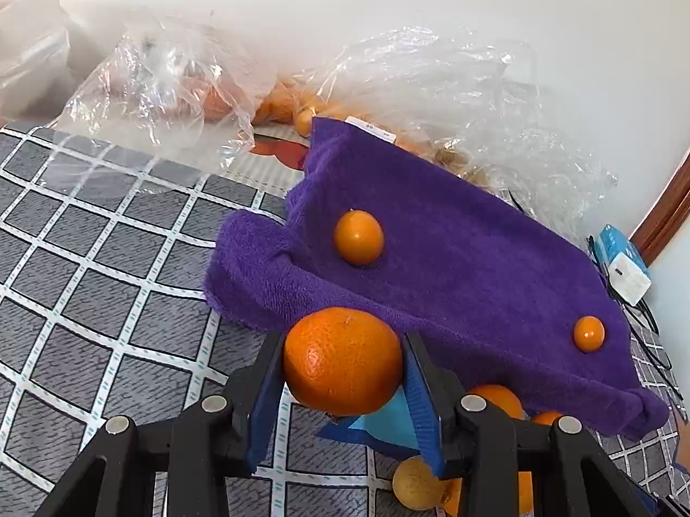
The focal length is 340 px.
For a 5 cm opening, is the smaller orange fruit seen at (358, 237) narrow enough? yep
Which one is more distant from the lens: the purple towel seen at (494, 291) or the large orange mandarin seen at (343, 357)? the purple towel
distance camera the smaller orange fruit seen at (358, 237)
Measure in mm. approx. 205 mm
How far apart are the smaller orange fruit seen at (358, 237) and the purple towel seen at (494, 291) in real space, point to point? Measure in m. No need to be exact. approx. 0.14 m
